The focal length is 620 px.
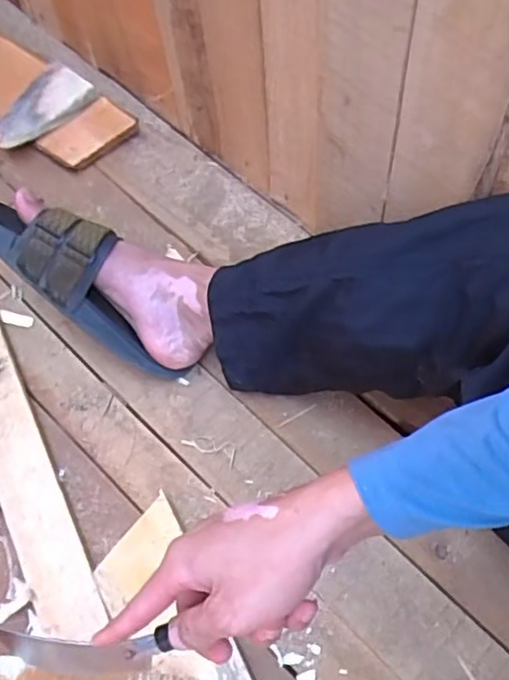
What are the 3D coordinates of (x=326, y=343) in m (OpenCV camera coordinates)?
(0.069, 0.005, 0.551)

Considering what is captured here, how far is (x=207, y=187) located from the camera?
86.4 centimetres

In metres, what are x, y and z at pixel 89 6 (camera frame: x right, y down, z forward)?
(-0.210, -0.448, 0.918)

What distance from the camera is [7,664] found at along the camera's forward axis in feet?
1.36

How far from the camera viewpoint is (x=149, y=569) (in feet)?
1.94

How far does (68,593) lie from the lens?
58.7 centimetres

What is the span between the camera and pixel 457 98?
46.8cm

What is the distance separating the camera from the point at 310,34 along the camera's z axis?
0.57 m

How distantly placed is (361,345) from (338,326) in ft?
0.09

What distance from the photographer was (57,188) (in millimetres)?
895

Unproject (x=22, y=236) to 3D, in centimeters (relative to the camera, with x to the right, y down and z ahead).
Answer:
(-21.8, -9.8, 66.6)

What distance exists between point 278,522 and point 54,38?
0.98m

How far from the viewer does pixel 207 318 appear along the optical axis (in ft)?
2.21

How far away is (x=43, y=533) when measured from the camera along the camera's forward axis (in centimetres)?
61.9
